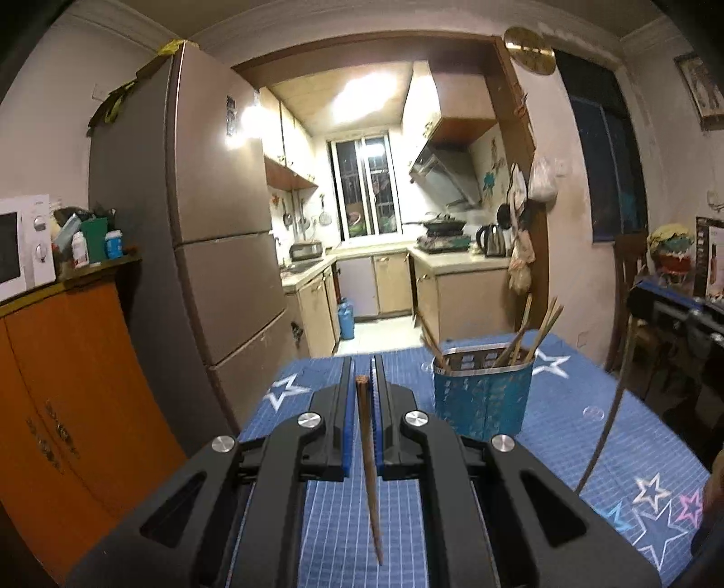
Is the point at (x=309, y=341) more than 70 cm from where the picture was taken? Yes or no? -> Yes
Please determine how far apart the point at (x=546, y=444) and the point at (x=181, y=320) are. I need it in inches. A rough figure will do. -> Approximately 35 in.
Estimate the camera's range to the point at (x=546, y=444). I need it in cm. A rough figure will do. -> The point at (x=546, y=444) sits about 32 cm away.
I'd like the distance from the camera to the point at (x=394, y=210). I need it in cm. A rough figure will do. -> Approximately 338 cm.
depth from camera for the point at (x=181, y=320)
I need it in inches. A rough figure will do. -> I'd say 26 in.
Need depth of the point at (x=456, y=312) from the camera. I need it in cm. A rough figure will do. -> I'd say 158 cm.
